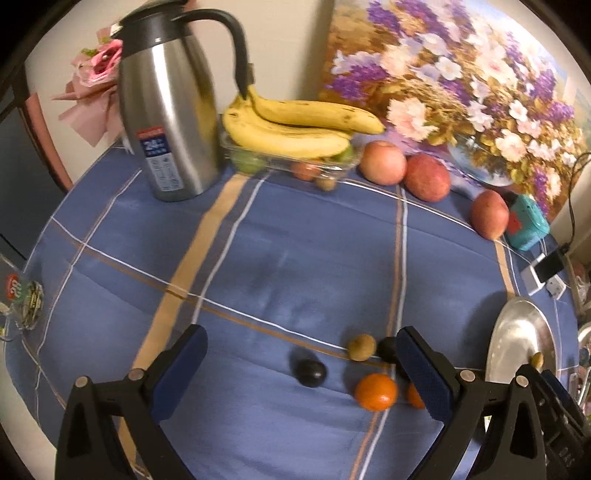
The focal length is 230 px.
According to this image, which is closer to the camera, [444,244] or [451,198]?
[444,244]

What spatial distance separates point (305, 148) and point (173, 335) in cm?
25.1

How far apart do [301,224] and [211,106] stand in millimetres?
190

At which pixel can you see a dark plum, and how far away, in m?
[310, 372], 0.167 m

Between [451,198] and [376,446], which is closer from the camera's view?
[376,446]

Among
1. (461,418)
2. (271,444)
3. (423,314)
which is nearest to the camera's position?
(461,418)

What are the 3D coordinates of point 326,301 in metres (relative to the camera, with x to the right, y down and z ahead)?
(0.027, 0.041, 0.218)

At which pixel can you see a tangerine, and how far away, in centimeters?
(376,392), 15.2 centimeters

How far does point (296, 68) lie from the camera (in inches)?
11.49

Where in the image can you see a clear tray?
[287, 163]

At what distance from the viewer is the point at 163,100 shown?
158mm

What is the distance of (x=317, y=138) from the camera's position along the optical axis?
0.816 ft

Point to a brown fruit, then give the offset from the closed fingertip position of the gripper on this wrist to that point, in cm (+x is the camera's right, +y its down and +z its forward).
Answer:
(361, 347), offset (5.5, 4.2, 5.1)

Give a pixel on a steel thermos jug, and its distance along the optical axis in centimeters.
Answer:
(166, 111), 16.8 centimeters

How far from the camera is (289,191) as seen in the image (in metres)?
0.288

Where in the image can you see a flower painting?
[462,81]

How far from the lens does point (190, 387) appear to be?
0.165 meters

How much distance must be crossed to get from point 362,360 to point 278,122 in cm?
30.1

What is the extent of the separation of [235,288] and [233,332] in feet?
0.146

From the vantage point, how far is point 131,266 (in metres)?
0.218

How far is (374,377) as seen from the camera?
0.163 meters

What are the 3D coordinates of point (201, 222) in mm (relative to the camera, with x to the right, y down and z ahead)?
(-118, -44, 254)

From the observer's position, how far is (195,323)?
0.196 m
